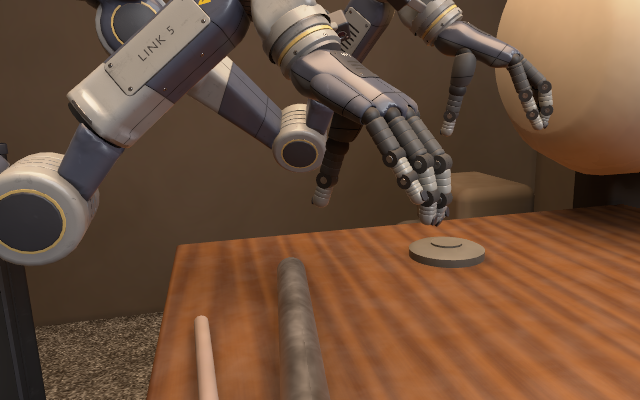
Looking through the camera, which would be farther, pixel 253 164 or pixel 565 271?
pixel 253 164

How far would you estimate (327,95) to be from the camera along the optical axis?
39.1 cm

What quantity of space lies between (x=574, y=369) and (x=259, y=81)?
215.2cm

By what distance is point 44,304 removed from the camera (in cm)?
243.9

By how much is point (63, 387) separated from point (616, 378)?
2.00 meters

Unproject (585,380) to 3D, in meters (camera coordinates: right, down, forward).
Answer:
(0.289, 0.197, 0.529)

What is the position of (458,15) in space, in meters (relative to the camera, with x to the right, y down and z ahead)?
(0.177, -0.236, 0.621)

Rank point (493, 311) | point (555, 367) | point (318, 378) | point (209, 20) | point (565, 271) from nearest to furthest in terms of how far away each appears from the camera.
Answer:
point (209, 20)
point (318, 378)
point (555, 367)
point (493, 311)
point (565, 271)

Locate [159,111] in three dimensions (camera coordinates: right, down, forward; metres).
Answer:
(-0.153, -0.084, 0.462)

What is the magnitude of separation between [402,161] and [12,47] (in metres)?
2.42

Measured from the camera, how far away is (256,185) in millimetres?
2562

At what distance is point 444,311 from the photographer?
0.71m

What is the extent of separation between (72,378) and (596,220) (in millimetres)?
1979

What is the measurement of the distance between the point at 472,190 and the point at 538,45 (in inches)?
21.51

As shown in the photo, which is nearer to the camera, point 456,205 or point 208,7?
point 208,7

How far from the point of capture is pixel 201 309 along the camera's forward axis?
0.74m

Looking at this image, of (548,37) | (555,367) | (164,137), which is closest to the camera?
(555,367)

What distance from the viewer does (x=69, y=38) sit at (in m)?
2.23

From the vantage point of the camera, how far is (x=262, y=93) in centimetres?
79.7

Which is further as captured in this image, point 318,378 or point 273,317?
point 273,317

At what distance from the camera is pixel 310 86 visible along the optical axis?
15.93 inches

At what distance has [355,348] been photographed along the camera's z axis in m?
0.61

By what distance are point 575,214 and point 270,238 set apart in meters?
0.77
